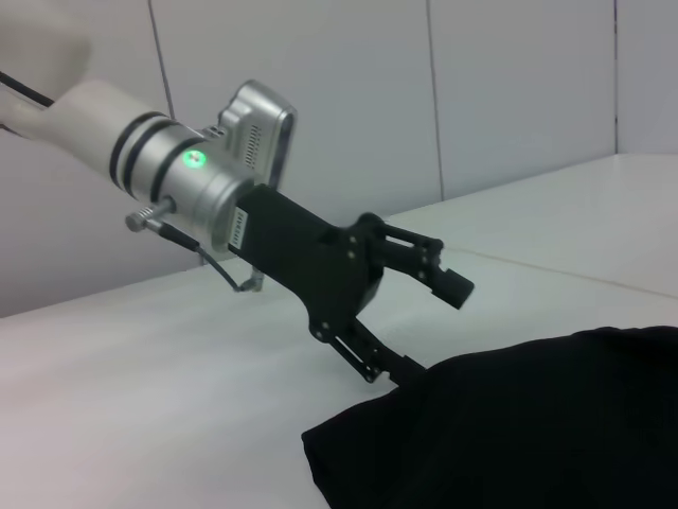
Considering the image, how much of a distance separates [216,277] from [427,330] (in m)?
0.321

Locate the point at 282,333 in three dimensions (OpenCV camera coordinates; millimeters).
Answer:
(-54, 66, 545)

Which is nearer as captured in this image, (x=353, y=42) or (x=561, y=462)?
(x=561, y=462)

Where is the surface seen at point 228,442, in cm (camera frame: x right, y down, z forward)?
(-6.9, 11.1, 38.3)

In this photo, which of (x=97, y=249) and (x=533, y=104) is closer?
(x=97, y=249)

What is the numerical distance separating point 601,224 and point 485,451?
50.4 cm

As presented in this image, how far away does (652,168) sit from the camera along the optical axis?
104.2cm

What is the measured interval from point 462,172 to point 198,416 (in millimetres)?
721

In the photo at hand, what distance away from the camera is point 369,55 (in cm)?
92.1

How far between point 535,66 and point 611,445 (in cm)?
86.5

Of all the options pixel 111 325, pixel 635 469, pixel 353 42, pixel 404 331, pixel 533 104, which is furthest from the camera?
pixel 533 104

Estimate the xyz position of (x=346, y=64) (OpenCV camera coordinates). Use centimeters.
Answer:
(0.2, -27.0, 90.8)

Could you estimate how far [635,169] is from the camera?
3.456 feet

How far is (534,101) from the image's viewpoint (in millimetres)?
1078

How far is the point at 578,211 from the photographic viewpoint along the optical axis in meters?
0.833

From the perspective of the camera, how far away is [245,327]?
0.571 meters

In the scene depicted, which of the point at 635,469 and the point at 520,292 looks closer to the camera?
the point at 635,469

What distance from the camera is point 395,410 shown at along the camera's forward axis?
0.372 meters

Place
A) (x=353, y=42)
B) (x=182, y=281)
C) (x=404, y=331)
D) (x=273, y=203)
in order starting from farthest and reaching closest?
(x=353, y=42), (x=182, y=281), (x=404, y=331), (x=273, y=203)

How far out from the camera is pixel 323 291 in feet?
1.180

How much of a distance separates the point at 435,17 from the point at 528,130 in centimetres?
25.8

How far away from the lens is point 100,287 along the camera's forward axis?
80.5cm

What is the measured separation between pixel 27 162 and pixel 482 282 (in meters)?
0.530
